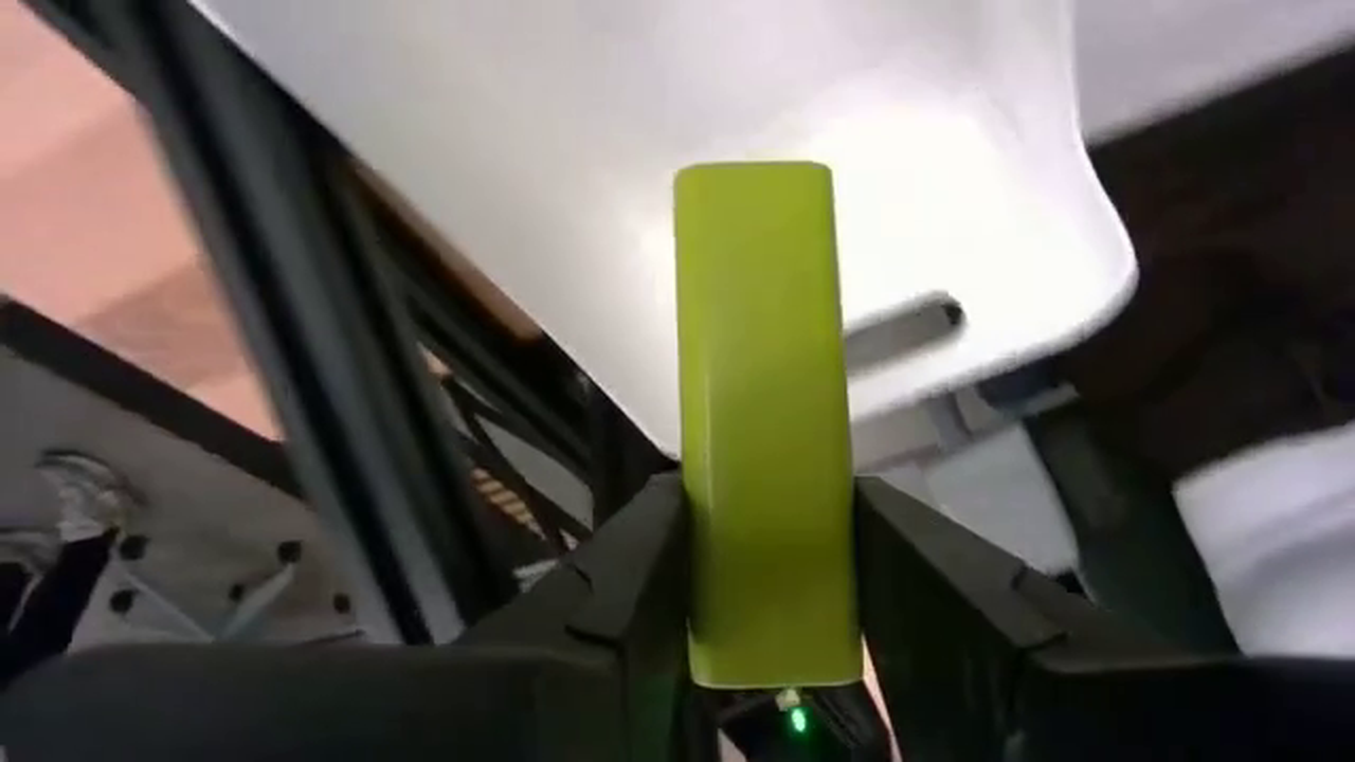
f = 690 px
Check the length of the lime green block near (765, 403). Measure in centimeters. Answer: 7.3 cm.
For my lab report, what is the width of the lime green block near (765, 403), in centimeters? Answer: 2.3 cm.
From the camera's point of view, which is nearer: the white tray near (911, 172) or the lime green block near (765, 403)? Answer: The lime green block.
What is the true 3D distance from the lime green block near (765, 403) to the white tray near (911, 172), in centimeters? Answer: 17.1 cm.
